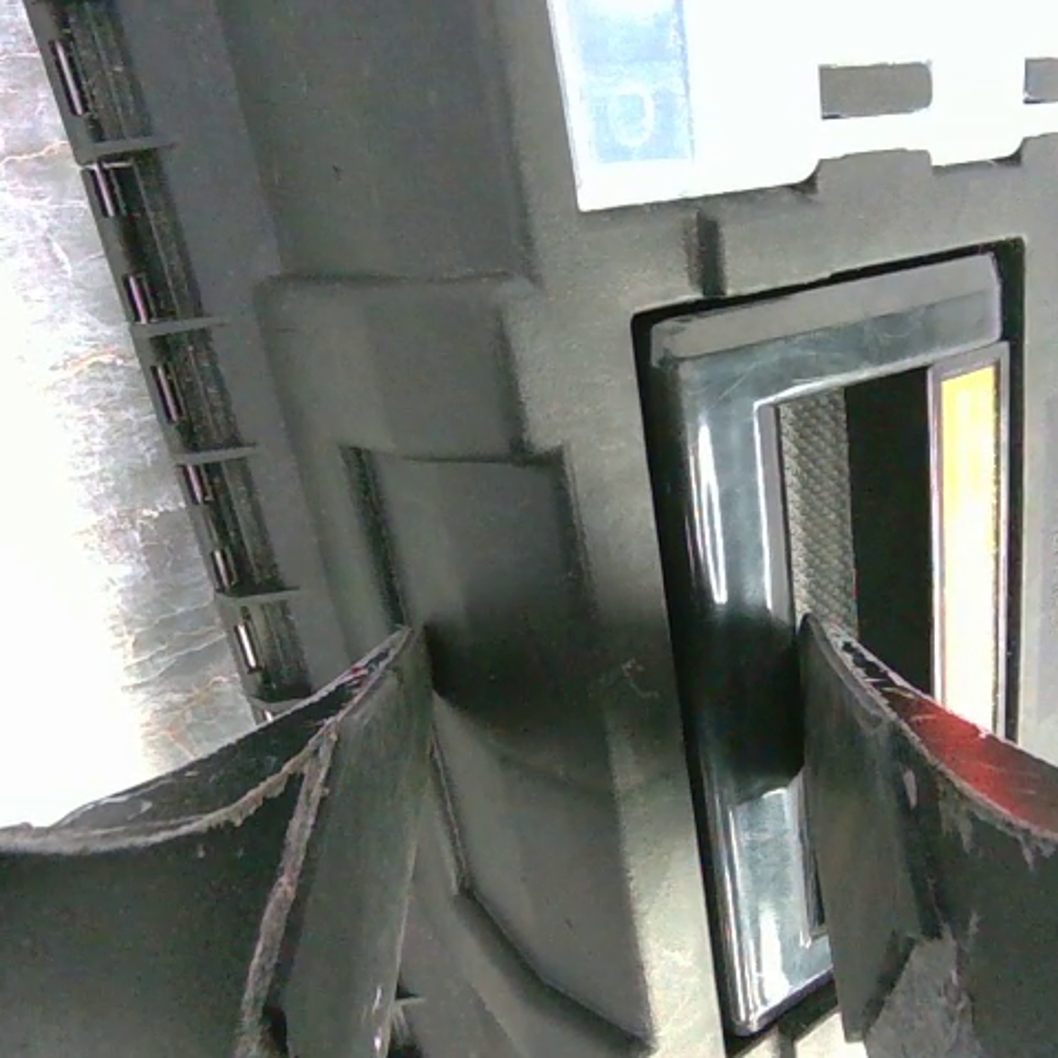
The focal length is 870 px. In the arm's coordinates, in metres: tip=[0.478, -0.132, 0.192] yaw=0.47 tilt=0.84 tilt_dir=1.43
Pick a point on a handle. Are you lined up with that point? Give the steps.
Handle: pixel (730, 662)
Where the gripper would land if lowered straight down: (618, 645)
Gap right in the image ≈ 0.003 m
Gap up in the image ≈ 0.004 m
Image right, in the arm's axes = (cos(yaw), sin(yaw)) = (cos(0.47), sin(0.47)) = (0.892, 0.453)
Image up, in the arm's axes = (-sin(yaw), cos(yaw)) = (-0.453, 0.892)
Move = gap right × image right + gap up × image up = 0.003 × (0.892, 0.453) + 0.004 × (-0.453, 0.892) = (0.001, 0.005) m
Target = tip + move = (0.478, -0.132) + (0.001, 0.005) = (0.479, -0.127) m
Length of the move = √(0.001² + 0.005²) = 0.005 m
Lined up (within 0.02 m)? 0.005 < 0.02, so yes
